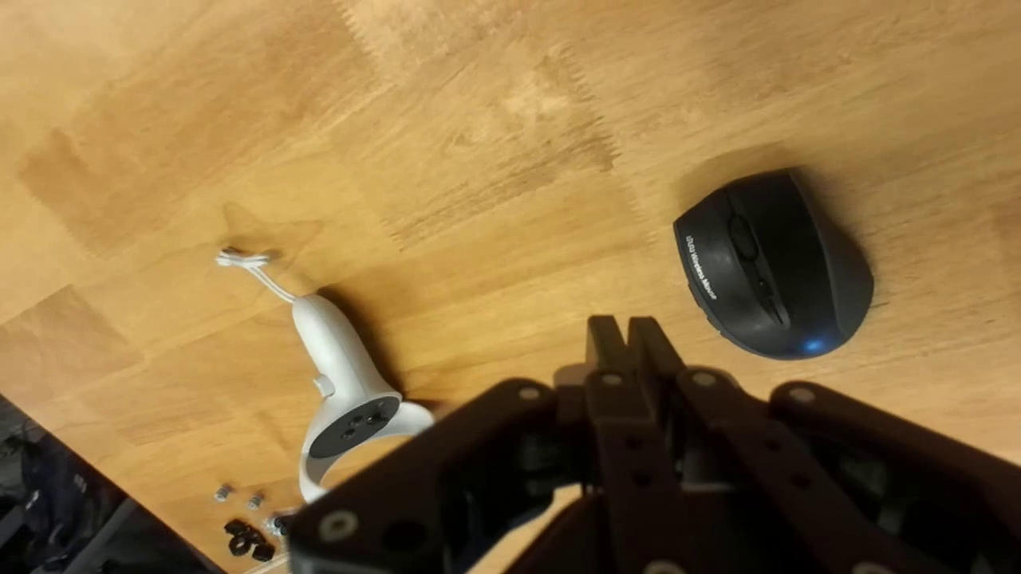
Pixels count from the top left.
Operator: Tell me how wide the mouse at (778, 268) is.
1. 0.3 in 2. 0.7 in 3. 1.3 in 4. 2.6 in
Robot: 4. 2.6 in
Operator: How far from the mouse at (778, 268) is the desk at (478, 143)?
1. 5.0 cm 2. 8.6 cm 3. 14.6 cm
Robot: 3. 14.6 cm
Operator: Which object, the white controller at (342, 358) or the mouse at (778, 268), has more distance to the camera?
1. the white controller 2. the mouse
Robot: 1. the white controller
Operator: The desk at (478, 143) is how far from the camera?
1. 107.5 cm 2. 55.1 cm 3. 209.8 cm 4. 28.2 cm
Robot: 4. 28.2 cm
